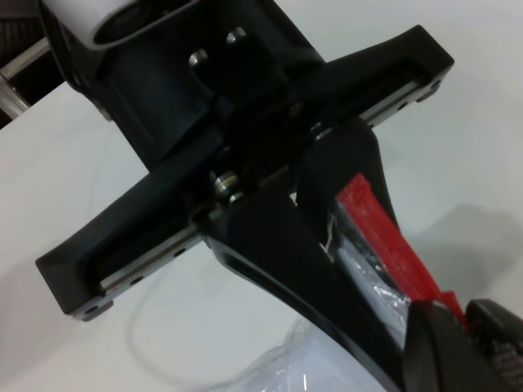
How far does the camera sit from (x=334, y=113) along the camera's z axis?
0.447 feet

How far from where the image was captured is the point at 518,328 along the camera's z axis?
10.7 cm

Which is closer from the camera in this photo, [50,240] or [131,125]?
[131,125]

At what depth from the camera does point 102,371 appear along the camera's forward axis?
0.976 ft

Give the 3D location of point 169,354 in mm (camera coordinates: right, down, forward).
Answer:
(-49, 87, 281)

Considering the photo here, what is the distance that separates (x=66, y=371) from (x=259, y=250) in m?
0.246

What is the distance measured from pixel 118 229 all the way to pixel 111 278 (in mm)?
15

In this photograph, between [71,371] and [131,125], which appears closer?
[131,125]

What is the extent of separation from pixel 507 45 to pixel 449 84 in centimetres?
4.0

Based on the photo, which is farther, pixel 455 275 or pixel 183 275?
pixel 183 275

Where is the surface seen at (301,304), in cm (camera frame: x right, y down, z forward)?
(1.0, 2.4, 11.4)

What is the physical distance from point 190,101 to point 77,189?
32.5 centimetres

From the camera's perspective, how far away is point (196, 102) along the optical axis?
0.119m

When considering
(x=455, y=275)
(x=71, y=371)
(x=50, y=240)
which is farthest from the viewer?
(x=50, y=240)

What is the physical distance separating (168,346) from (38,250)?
16.7cm

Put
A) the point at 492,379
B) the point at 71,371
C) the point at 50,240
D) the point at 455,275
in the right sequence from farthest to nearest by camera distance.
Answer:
the point at 50,240 > the point at 71,371 > the point at 455,275 > the point at 492,379

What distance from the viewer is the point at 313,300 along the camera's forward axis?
0.369 feet

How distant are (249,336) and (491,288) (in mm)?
120

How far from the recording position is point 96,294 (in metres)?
0.126

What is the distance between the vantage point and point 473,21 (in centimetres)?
32.4

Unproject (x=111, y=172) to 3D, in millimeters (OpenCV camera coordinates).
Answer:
(-119, -23, 408)

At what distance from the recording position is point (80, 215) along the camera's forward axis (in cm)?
39.4

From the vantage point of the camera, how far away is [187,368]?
0.271 metres
